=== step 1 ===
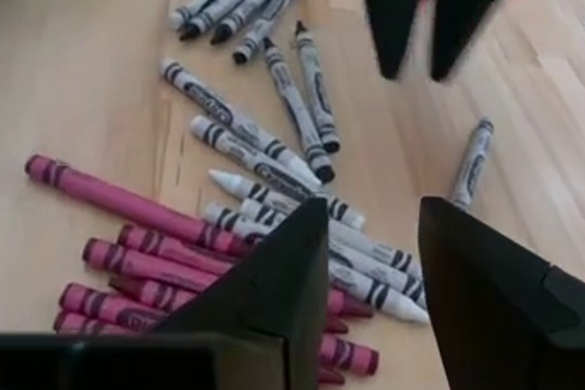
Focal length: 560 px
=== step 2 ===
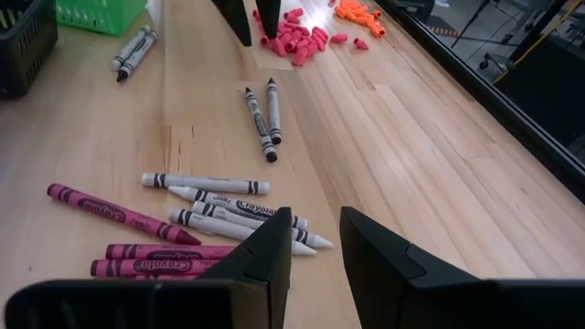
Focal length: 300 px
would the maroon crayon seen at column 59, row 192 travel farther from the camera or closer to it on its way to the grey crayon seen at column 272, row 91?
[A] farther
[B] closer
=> [A] farther
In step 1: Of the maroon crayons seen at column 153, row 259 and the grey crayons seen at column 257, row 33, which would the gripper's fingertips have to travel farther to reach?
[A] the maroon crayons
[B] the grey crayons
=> [B] the grey crayons
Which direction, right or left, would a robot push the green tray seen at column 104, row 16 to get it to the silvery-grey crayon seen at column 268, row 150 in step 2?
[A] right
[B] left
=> [A] right
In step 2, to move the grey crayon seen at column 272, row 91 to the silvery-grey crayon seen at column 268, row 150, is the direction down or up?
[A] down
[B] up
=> [A] down
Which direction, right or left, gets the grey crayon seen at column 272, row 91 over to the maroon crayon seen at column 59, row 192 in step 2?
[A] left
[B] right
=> [A] left
